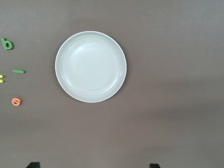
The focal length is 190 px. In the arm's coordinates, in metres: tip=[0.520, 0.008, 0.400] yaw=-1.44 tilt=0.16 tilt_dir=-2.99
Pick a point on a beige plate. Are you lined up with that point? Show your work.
Beige plate: at (90, 67)
Spot straight below the gripper: (102, 84)
Offset right in the image ≈ -0.034 m
Offset up in the image ≈ 0.051 m
Image right, in the arm's axes = (cos(yaw), sin(yaw)) = (cos(-1.44), sin(-1.44)) = (0.130, -0.991)
Image up, in the arm's axes = (-sin(yaw), cos(yaw)) = (0.991, 0.130)
Move = offset right * image right + offset up * image up = -0.034 * (0.130, -0.991) + 0.051 * (0.991, 0.130) = (0.046, 0.040) m
Target = tip + move = (0.520, 0.008) + (0.046, 0.040) = (0.566, 0.048) m
Length of the move = sqrt(0.046^2 + 0.040^2) = 0.061 m
Lined up (within 0.02 m)? 0.061 >= 0.02, so no
